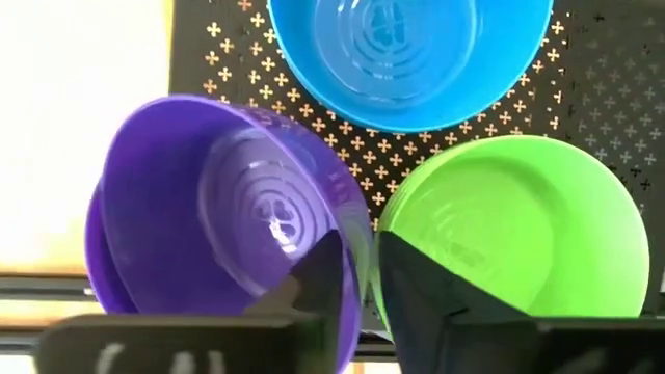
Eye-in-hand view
Please estimate how far the purple mini bowl located at (227, 187) lies ahead of the gripper tips along its pointing axis.
Answer: The along-axis distance from the fingertips to the purple mini bowl located at (227, 187) works out to 4.4 centimeters.
What's the left-right, up-down, front-back correction to get the jaws on the blue bowl located at (407, 62)?
Answer: In gripper coordinates, the offset from the fingertips to the blue bowl located at (407, 62) is 3.3 centimeters to the right, 5.8 centimeters up and 11.6 centimeters forward.
Q: lateral offset of the purple mini bowl located at (227, 187) from the end effector's fingertips.
Answer: The lateral offset of the purple mini bowl located at (227, 187) from the gripper fingertips is 5.8 centimeters to the left.
